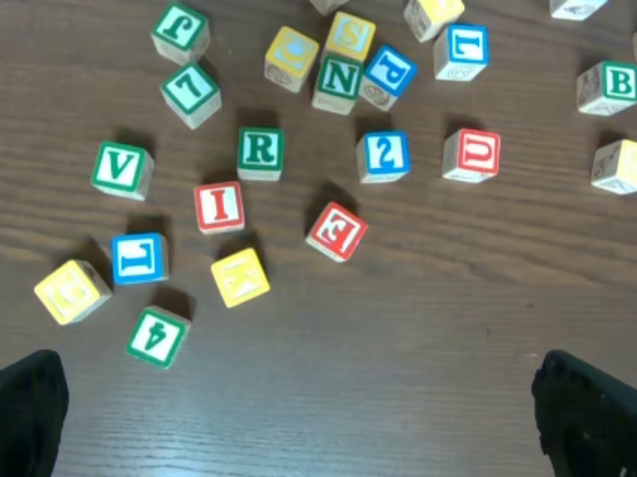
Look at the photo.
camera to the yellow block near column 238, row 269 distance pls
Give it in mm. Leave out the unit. 315
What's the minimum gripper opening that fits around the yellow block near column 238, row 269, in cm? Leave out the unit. 3.1
